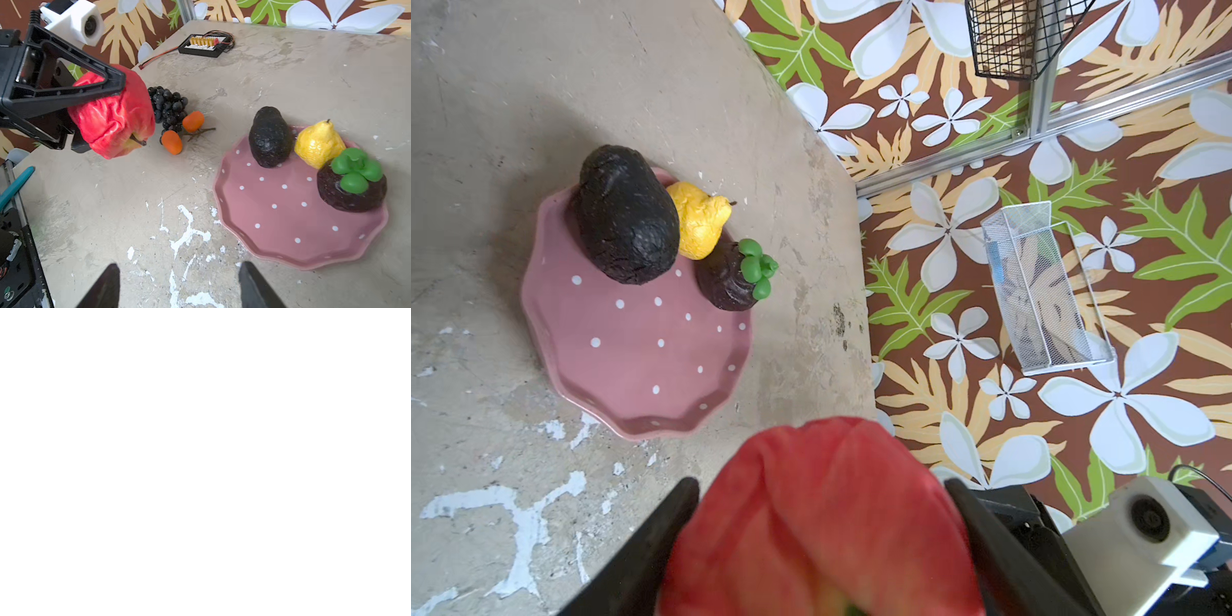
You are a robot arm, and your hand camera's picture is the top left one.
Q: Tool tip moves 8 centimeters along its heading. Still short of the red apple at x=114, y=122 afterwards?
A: yes
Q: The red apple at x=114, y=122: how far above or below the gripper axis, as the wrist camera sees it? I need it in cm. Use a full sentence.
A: In the tool frame, the up-or-down offset from the tool line to the red apple at x=114, y=122 is 2.6 centimeters up.
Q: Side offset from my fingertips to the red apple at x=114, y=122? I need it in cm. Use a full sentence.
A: The horizontal offset in the image from the tool tip to the red apple at x=114, y=122 is 4.6 centimeters to the left.
